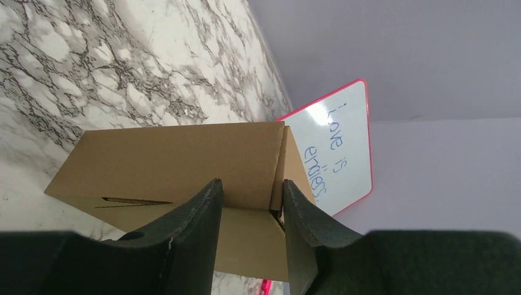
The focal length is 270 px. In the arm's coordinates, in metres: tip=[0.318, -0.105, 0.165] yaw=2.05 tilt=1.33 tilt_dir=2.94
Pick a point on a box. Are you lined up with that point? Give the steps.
Box: at (134, 170)
Going straight down, the gripper lands at: (231, 183)
Gap right in the image ~ 0.002 m
Gap up in the image ~ 0.004 m
Image right, in the arm's axes = (cos(yaw), sin(yaw)) = (cos(2.05), sin(2.05)) = (-0.461, 0.887)
Image up, in the arm's axes = (-sin(yaw), cos(yaw)) = (-0.887, -0.461)
Move = gap right * image right + gap up * image up = 0.002 * (-0.461, 0.887) + 0.004 * (-0.887, -0.461) = (-0.004, 0.000) m
Target = tip + move = (0.318, -0.105) + (-0.004, 0.000) = (0.314, -0.105) m
Distance to move = sqrt((-0.004)**2 + 0.000**2) = 0.004 m
Lined up (within 0.02 m)? 0.004 < 0.02, so yes
